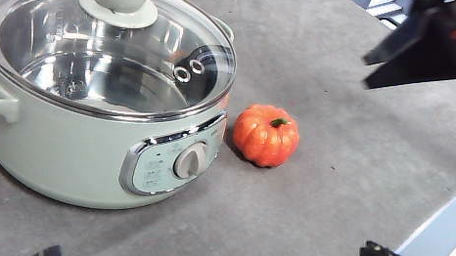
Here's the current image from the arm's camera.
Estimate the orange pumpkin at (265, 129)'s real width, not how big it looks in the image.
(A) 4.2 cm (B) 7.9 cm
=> B
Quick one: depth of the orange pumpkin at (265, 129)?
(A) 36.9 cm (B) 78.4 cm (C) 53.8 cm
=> C
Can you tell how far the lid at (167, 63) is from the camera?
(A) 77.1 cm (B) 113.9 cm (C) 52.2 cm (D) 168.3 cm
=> C
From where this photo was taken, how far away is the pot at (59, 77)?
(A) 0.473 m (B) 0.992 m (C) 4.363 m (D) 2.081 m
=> A
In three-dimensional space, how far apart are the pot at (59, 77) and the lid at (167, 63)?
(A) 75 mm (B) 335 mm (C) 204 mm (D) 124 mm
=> D
